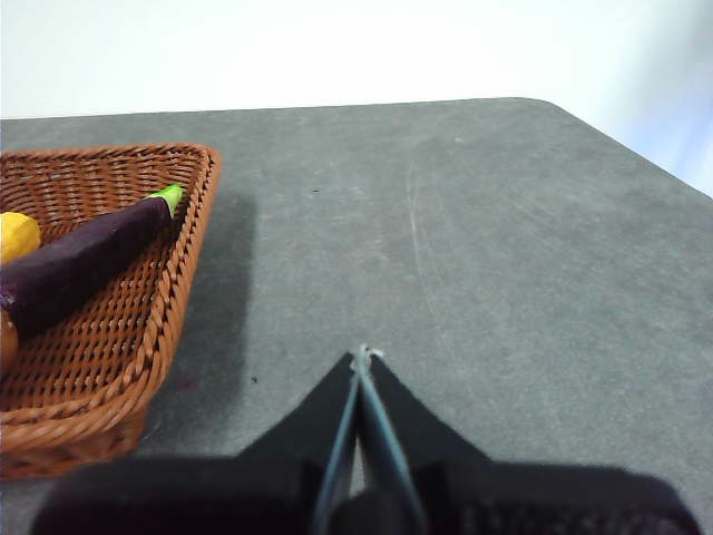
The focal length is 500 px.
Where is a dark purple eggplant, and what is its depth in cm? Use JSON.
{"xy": [84, 262], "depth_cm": 30.2}
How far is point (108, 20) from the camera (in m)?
0.615
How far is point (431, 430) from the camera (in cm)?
8.8
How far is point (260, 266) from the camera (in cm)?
37.7
